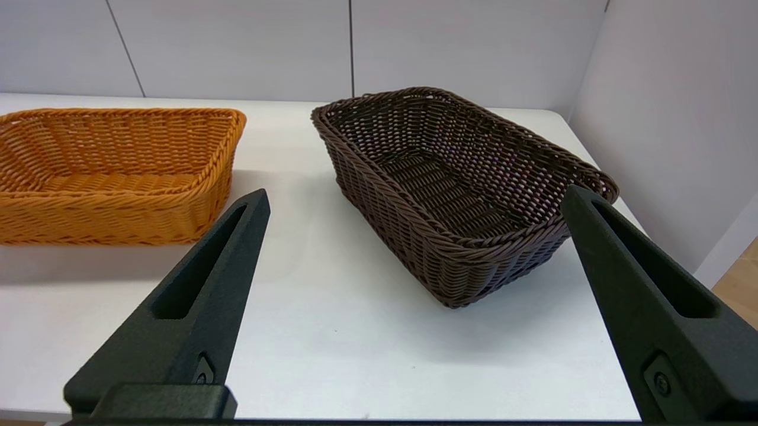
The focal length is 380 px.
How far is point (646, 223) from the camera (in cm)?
45.7
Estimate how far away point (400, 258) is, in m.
0.37
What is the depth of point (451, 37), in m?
0.59
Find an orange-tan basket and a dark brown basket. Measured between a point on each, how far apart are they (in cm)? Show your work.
Orange-tan basket: pixel (113, 172), depth ≈ 49.4 cm
Dark brown basket: pixel (462, 189), depth ≈ 45.7 cm
Gap across the image ≈ 44.6 cm
Depth gap = 49.4 − 45.7 = 3.7 cm
Distance = √(gap across the image² + depth gap²) = √(44.6² + 3.7²) = 44.8 cm
